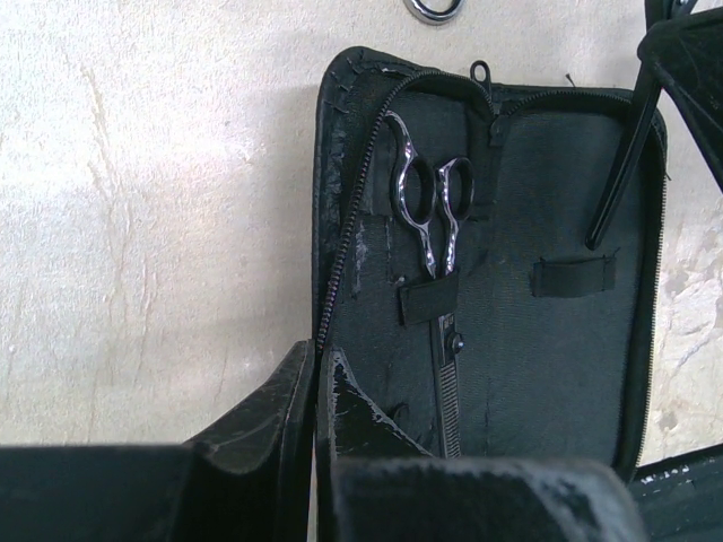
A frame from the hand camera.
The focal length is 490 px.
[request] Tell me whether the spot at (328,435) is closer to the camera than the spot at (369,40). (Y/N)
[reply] Y.
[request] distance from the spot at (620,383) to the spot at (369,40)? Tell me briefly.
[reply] ~8.5 inches
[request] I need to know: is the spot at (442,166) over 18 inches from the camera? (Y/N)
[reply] N.
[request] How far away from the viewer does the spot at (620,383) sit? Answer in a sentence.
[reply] The spot at (620,383) sits about 10.3 inches away.
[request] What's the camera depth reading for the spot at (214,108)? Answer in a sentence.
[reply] It's about 7.1 inches away.
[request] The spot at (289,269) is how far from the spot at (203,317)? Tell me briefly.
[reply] Roughly 1.5 inches.
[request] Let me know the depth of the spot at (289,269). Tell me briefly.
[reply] Close to 7.8 inches.
